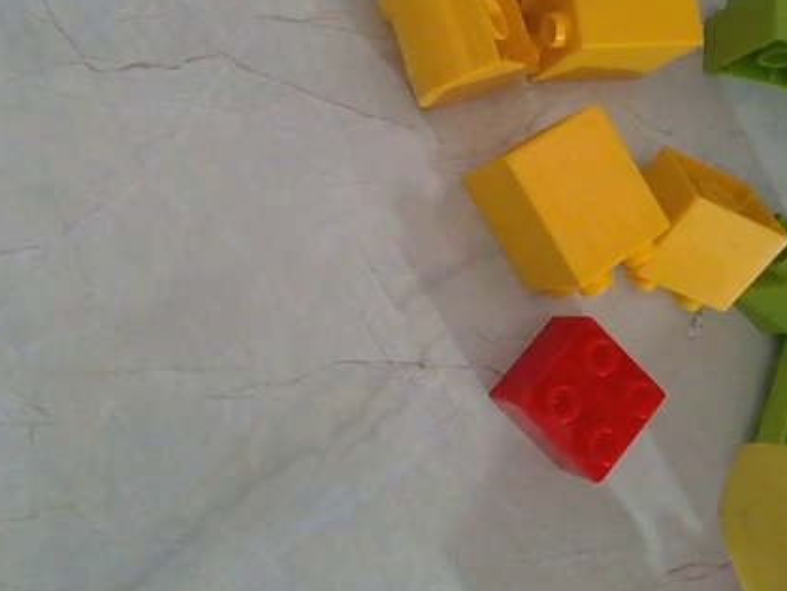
To crop the red lego at x=575, y=392 out of this picture while leaving the green lego at x=784, y=34 in, which edge, left or right, should the crop come from? Answer in JSON.
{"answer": "left"}
If you stood in front of the camera, facing it, which way, left or right, would you turn your head to look straight at the red lego at x=575, y=392? Answer in JSON.
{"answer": "left"}
Sliding the green lego at x=784, y=34 straight sideways in the image until it meets the yellow lego at x=567, y=204, which direction would it travel: right or left? Answer in JSON.
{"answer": "left"}
If the robot must leave behind whichever item appears nearer the top of the photo, which of the yellow lego at x=567, y=204 or the green lego at x=784, y=34 does it take? Answer in JSON.
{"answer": "the yellow lego"}
